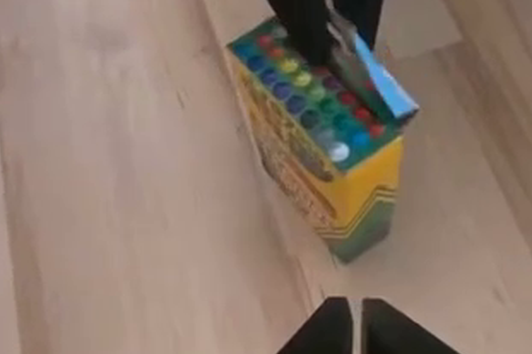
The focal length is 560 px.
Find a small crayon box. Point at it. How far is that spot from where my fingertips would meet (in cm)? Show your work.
Where the fingertips would meet: at (364, 319), depth ≈ 10.9 cm
Small crayon box: at (327, 144), depth ≈ 18.6 cm
Forward = object depth - fingertip depth = 18.6 - 10.9 = 7.7 cm
Right of the fingertips ≈ -0.5 cm
Down from the fingertips ≈ -4.5 cm
Total distance = √(forward² + right² + down²) = √(7.7² + (-0.5)² + (-4.5)²) = 8.9 cm
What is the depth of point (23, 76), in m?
0.335
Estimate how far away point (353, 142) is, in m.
0.185
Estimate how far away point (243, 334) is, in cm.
26.3
